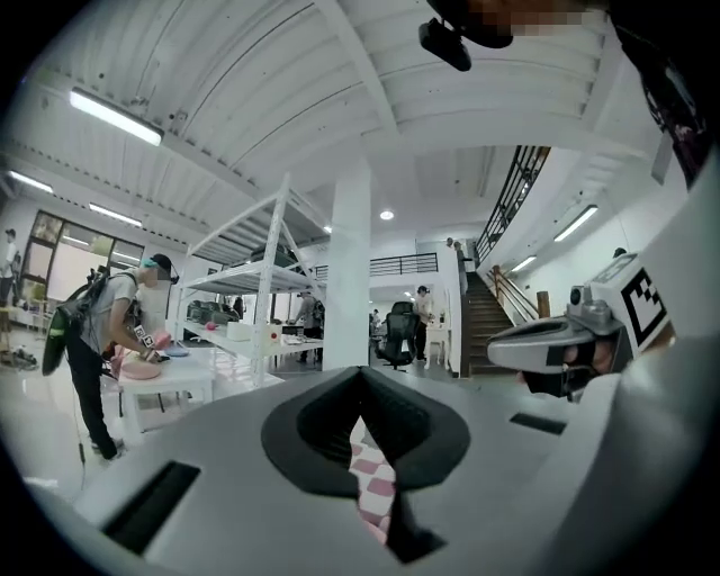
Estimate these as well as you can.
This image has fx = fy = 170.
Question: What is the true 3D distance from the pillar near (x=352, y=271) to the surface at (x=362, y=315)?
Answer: approx. 30.6 centimeters

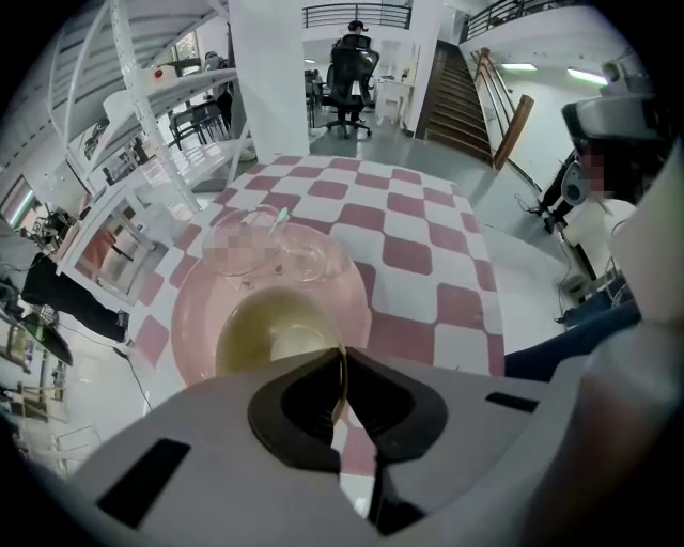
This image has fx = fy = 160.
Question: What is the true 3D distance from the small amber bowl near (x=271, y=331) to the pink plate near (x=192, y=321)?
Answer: approx. 13.4 centimeters

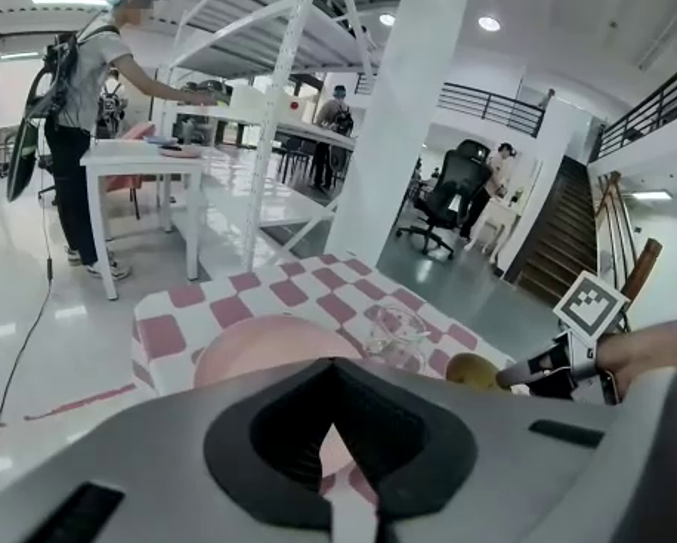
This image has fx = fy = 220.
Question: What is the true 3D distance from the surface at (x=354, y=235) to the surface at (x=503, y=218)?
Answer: approx. 254.1 centimeters

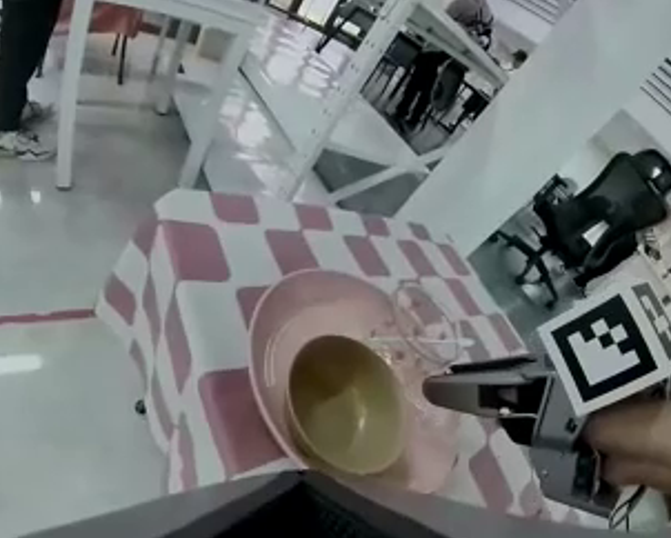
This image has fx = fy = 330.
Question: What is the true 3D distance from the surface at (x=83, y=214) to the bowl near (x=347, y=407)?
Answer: approx. 119.5 centimeters

